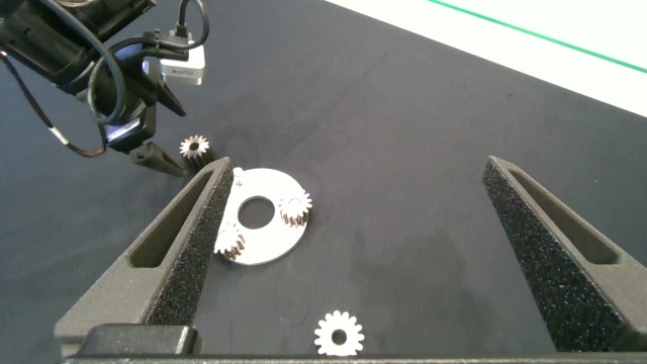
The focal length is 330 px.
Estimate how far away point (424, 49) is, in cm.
63.2
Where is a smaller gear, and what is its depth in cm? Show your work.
Location: (229, 241)
Opposite edges: (226, 257), (235, 226)
Size in pixels = sqrt((235 - 226)^2 + (257 - 226)^2) = 32 px
Physical size ≈ 3.8 cm
Distance = focal length * physical size / size in pixels = 330 * 3.8 / 32 = 39.2 cm
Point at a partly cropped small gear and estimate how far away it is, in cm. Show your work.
Location: (340, 338)
Opposite edges: (314, 333), (359, 333)
Size in pixels = 359 - 314 = 45 px
Physical size ≈ 4.6 cm
Distance = focal length * physical size / size in pixels = 330 * 4.6 / 45 = 33.7 cm
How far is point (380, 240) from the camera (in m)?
0.420
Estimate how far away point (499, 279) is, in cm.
39.3
